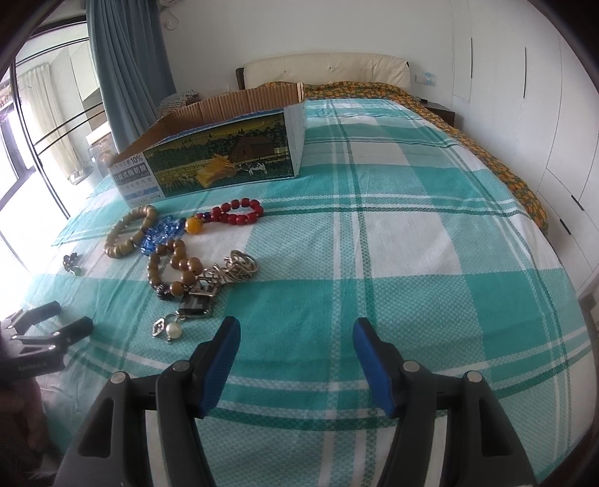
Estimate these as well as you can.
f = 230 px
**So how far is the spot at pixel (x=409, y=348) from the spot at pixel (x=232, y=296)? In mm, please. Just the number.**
123

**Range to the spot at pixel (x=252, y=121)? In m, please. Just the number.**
0.203

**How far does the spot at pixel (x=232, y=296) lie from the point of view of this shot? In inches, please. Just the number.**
6.3

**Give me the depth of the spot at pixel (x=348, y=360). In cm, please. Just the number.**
11.8

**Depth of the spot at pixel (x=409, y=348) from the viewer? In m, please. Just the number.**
0.115

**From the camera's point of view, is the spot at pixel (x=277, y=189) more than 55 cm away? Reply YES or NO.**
NO

